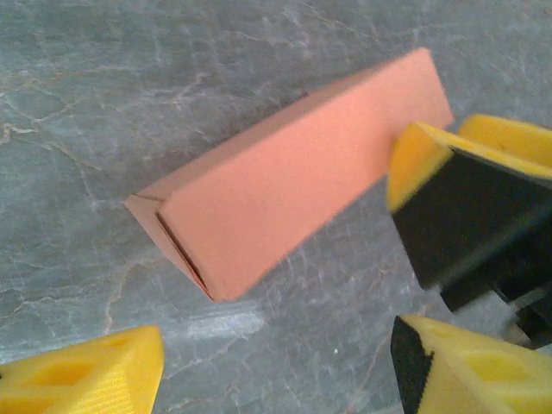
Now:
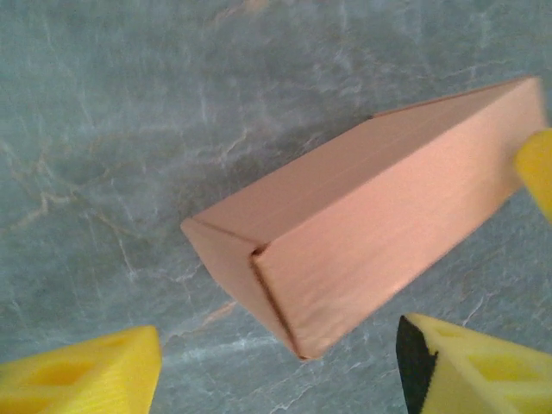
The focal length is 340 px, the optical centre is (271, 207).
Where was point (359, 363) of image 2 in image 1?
[315, 300]
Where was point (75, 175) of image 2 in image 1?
[36, 108]
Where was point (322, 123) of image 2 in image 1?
[272, 73]
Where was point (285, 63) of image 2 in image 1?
[234, 14]
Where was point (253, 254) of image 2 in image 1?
moved
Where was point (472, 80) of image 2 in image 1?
[415, 41]
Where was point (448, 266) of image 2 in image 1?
hidden
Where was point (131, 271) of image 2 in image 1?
[93, 201]
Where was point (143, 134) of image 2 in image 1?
[100, 73]
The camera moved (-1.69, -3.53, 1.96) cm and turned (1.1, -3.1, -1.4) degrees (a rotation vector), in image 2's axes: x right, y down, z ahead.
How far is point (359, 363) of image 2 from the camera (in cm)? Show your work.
Match in image 1: (315, 300)
Lens distortion: small
Corrected for the turn = (315, 300) rotated by (-1.1, 3.1, 1.4) degrees = (332, 309)
Shift in y = 309 - 363 = -54 px
Pixels from centre = 309 - 207 = 102 px
Depth = (focal length × move down - pixels from centre × move ahead) / shift = (340 × (-3.53) - 102 × 1.96) / (-54) = (-1200.2 - 199.92) / (-54) = -1400.12 / (-54) = 25.9 cm
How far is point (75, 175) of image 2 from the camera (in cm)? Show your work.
Match in image 1: (36, 108)
Lens distortion: small
Corrected for the turn = (36, 108) rotated by (-1.1, 3.1, 1.4) degrees = (66, 113)
Shift in y = 113 - 175 = -62 px
Pixels from centre = 113 - 207 = -94 px
Depth = (focal length × move down - pixels from centre × move ahead) / shift = (340 × (-3.53) - (-94) × 1.96) / (-62) = (-1200.2 - (-184.24)) / (-62) = -1015.96 / (-62) = 16.4 cm
